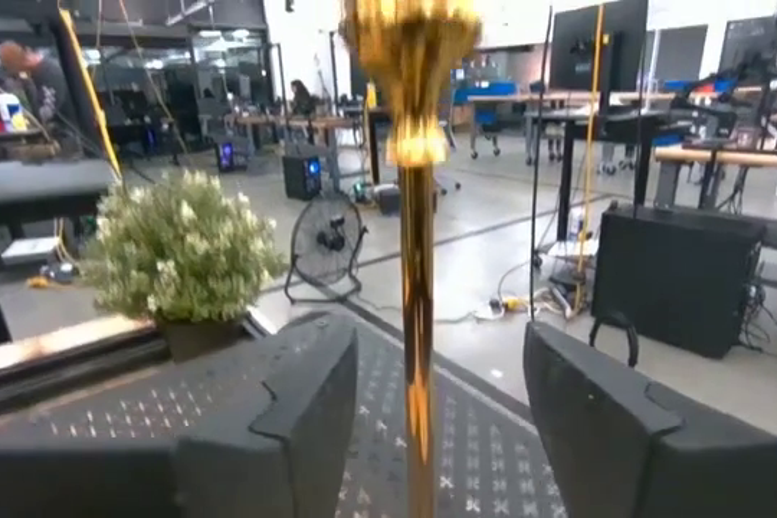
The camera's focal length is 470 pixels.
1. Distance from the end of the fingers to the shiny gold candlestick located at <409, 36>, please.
That's about 66mm.
